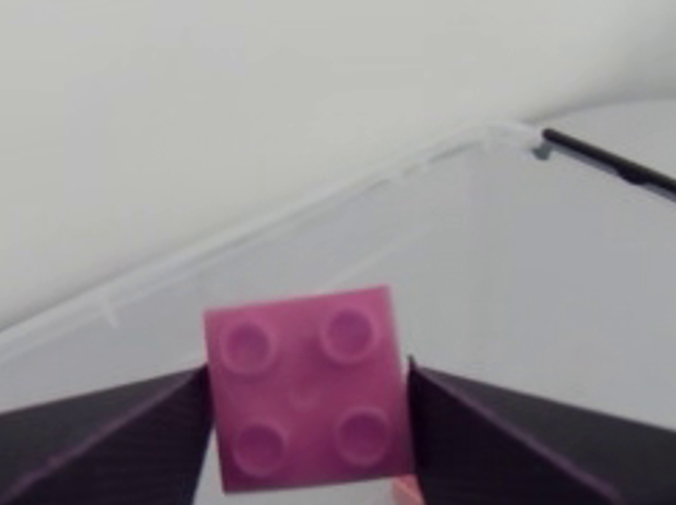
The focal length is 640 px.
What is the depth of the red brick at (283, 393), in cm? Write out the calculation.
Physical size ~ 3.1 cm
Opposite edges: (212, 401), (405, 380)
Size in the image = sqrt((405 - 212)**2 + (401 - 380)**2) = 194 px
Distance = focal length * physical size / size in the image = 640 * 3.1 / 194 = 10.2 cm
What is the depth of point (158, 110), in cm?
49.0
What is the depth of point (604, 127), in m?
0.680
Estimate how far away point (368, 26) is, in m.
0.556
